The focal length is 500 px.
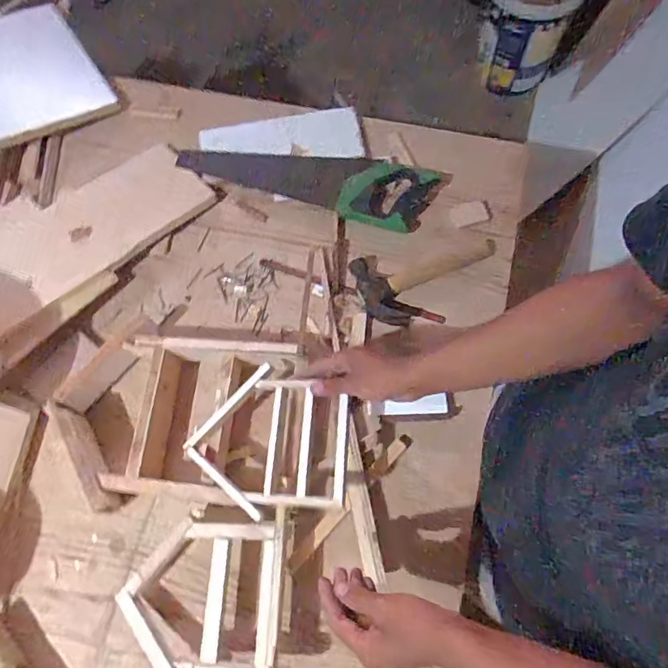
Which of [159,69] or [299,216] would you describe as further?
[159,69]

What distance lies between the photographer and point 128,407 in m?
0.727

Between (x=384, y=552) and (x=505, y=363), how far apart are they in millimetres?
302

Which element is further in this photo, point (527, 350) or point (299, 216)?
point (299, 216)

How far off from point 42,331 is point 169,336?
0.203m

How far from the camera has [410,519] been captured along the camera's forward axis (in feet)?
2.206

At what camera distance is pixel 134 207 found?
0.852 meters

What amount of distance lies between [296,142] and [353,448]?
548 mm

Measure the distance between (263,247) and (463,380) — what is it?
424 mm

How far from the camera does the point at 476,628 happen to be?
0.448 meters

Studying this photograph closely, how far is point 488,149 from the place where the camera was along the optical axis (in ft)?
2.850

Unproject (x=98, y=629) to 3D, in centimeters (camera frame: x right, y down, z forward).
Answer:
(-30.3, 38.1, 64.0)

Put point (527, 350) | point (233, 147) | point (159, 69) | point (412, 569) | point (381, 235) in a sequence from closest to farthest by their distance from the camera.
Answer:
point (527, 350) < point (412, 569) < point (381, 235) < point (233, 147) < point (159, 69)

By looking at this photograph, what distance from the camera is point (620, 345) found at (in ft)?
1.601

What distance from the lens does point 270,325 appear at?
0.778m

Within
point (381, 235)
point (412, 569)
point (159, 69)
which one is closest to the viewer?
point (412, 569)

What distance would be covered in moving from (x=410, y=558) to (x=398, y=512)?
2.34 inches

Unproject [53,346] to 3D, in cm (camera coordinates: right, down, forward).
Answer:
(-42.3, 2.0, 74.9)

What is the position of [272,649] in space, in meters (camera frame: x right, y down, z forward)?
(-0.069, 0.359, 0.564)

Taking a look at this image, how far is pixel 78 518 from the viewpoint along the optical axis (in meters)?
0.694

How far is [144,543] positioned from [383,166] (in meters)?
0.688

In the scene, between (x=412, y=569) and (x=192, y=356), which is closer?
(x=412, y=569)

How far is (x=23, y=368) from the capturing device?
28.48 inches
